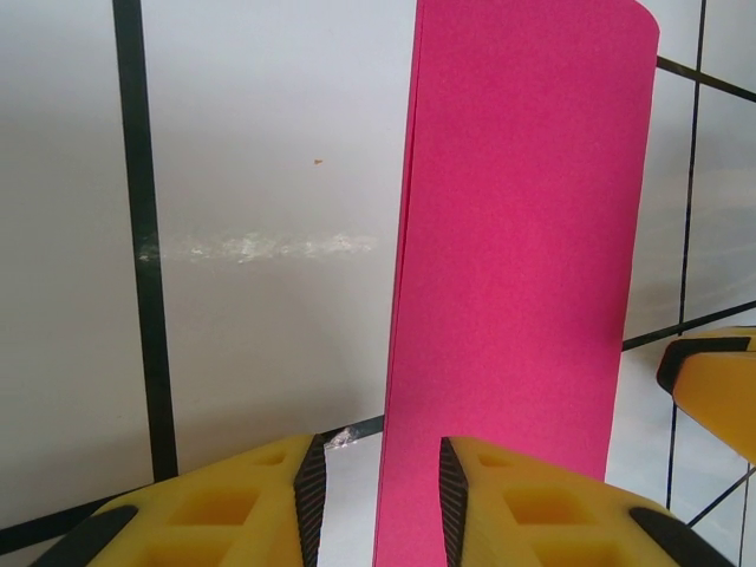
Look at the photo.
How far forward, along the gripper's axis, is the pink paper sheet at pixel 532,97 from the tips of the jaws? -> 6.7 cm.
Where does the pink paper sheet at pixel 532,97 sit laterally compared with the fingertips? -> My estimate is 4.1 cm to the right.
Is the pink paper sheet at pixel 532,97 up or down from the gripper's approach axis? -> Move up.
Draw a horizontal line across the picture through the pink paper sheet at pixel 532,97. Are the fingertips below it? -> Yes.
